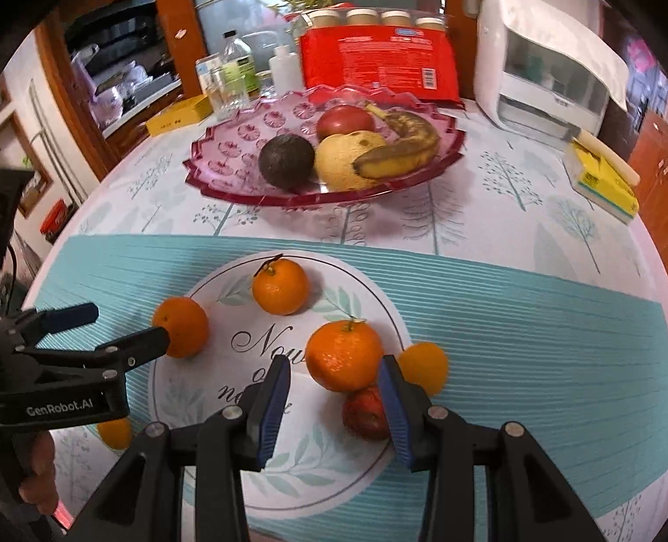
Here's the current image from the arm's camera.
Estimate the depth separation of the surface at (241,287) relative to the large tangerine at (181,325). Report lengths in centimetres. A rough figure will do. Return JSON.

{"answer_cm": 5}

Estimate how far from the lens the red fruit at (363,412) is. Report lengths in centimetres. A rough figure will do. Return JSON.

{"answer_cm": 12}

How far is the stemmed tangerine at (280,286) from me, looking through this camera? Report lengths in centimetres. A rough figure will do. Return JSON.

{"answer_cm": 17}

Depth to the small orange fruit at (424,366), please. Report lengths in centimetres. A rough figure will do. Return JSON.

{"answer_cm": 13}

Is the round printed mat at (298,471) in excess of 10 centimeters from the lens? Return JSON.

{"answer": true}

